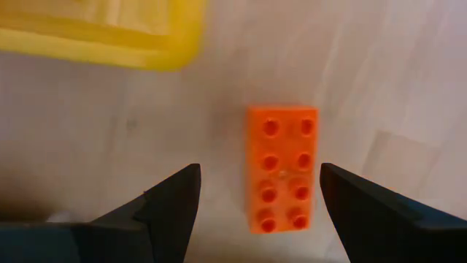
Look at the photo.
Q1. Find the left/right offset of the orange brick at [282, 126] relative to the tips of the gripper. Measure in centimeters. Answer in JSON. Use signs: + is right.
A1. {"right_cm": 1.2}

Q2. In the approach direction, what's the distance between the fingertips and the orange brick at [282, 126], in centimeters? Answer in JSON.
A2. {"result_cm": 1.0}

